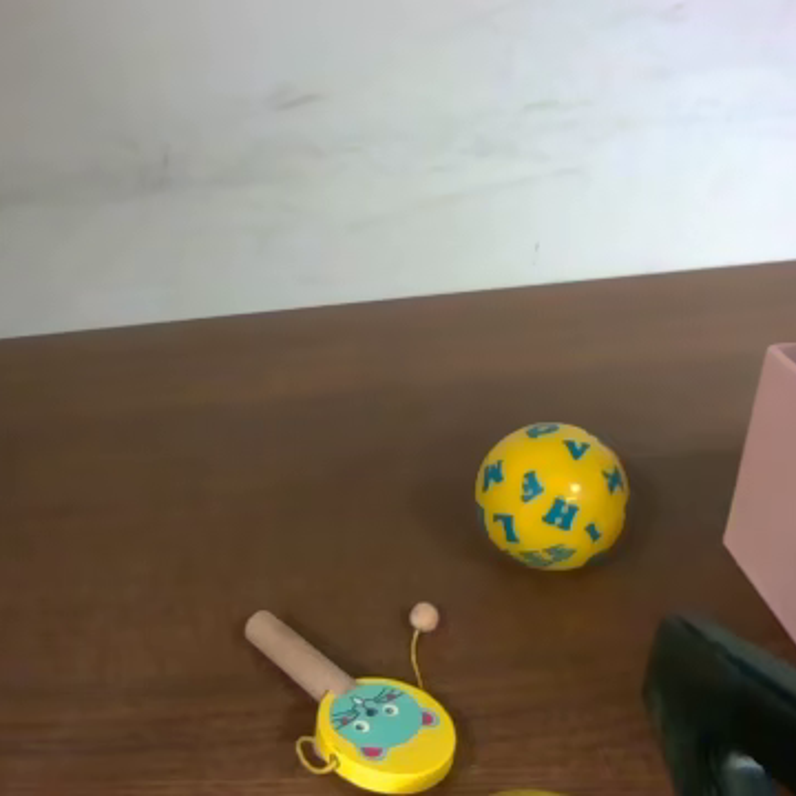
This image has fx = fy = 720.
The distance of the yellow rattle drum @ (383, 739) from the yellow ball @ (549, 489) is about 12.8 centimetres.
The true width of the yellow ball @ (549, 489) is 6.6 centimetres.
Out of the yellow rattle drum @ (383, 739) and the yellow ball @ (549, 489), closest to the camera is the yellow rattle drum.
